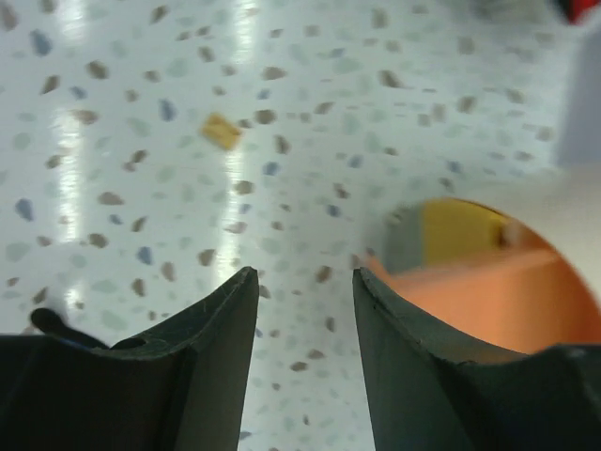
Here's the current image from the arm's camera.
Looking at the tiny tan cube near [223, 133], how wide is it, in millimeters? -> Roughly 22 millimeters
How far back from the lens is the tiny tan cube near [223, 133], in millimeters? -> Roughly 335 millimeters
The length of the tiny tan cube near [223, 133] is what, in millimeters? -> Roughly 32 millimeters
